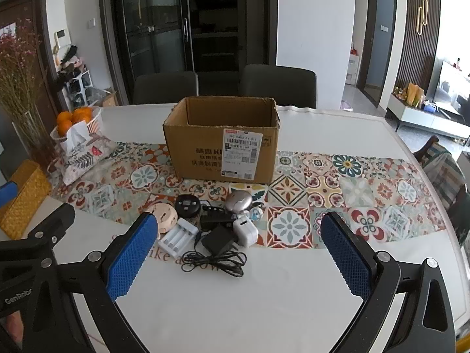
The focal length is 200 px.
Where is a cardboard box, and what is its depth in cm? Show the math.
Location: (211, 134)
Edges: (165, 135), (277, 141)
Size in pixels = sqrt((277 - 165)**2 + (141 - 135)**2) = 112 px
Physical size ~ 23.1 cm
Depth = focal length * physical size / size in pixels = 200 * 23.1 / 112 = 41.2 cm
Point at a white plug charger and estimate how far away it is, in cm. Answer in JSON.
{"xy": [244, 228], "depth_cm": 33.2}
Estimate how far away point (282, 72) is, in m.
0.893
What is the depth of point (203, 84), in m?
3.106
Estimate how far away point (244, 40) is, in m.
1.554
